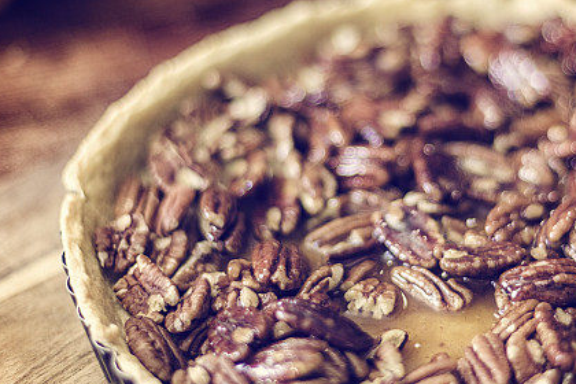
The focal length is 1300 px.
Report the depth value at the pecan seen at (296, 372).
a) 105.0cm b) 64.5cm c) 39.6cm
c

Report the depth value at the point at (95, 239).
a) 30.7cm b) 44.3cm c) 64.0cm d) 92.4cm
b

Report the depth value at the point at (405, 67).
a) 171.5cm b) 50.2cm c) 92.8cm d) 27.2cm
b

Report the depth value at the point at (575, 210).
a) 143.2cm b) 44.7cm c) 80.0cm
b

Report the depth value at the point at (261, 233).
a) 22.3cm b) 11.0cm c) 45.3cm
c

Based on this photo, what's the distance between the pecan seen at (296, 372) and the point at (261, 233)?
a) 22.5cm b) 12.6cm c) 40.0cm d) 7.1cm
d

